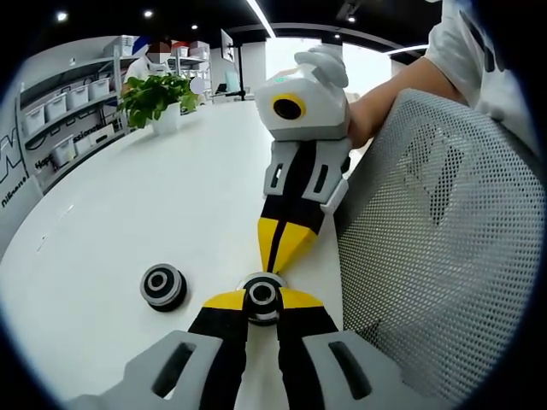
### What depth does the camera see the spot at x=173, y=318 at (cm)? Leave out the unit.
11.6

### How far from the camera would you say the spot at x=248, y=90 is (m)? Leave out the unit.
3.715

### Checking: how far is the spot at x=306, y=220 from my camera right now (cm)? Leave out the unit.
14.4

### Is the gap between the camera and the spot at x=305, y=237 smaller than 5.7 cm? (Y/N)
N

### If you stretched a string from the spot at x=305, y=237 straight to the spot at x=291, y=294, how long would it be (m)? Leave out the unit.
0.053

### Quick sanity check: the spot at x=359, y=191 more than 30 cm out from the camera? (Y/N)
N

